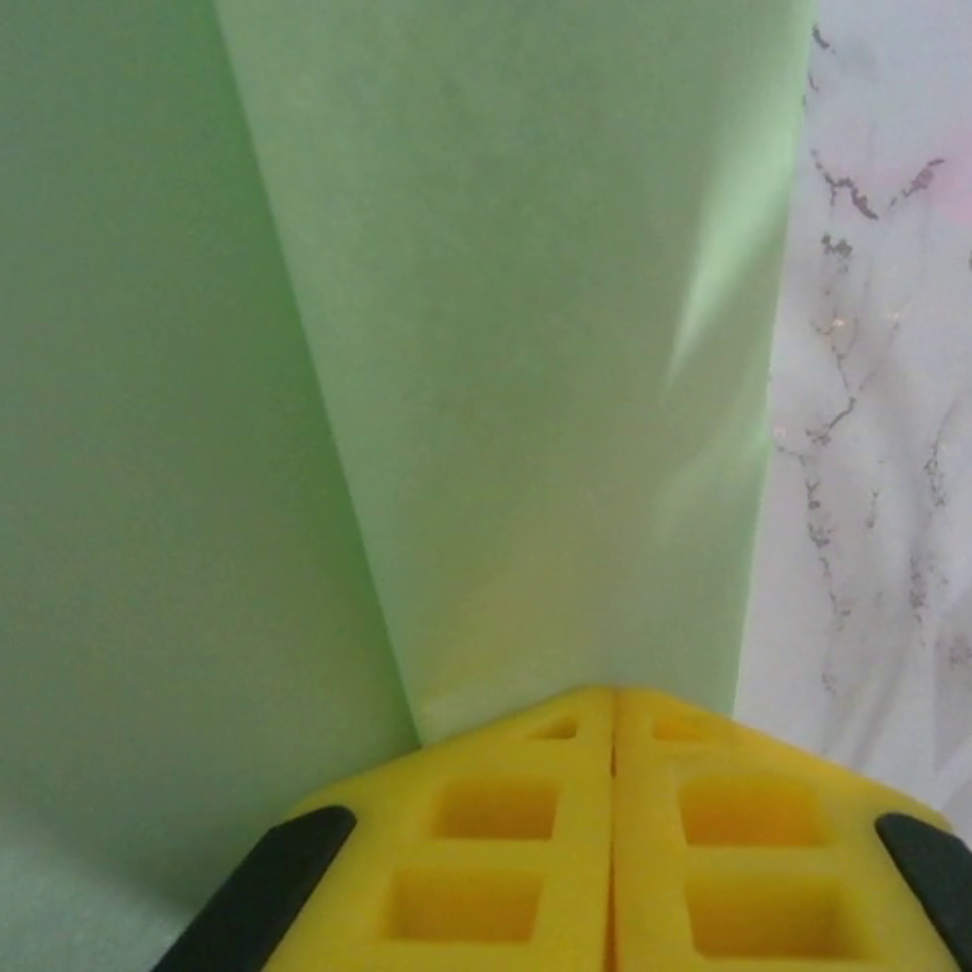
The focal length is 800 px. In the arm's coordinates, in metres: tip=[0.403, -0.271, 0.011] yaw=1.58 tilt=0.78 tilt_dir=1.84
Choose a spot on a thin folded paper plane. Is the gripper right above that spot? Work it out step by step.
Thin folded paper plane: pixel (469, 364)
Spot straight below the gripper: (613, 728)
Gap right in the picture ≈ -0.019 m
Gap up in the picture ≈ 0.046 m
Picture right, in the arm's axes = (cos(yaw), sin(yaw)) = (cos(1.58), sin(1.58)) = (-0.009, 1.000)
Picture up, in the arm's axes = (-sin(yaw), cos(yaw)) = (-1.000, -0.009)
Move = gap right × picture right + gap up × picture up = -0.019 × (-0.009, 1.000) + 0.046 × (-1.000, -0.009) = (-0.046, -0.019) m
Goal = tip + move = (0.403, -0.271) + (-0.046, -0.019) = (0.357, -0.290) m
Distance to move = √((-0.046)² + (-0.019)²) = 0.050 m
Lined up (within 0.02 m)? 0.050 ≥ 0.02, so no
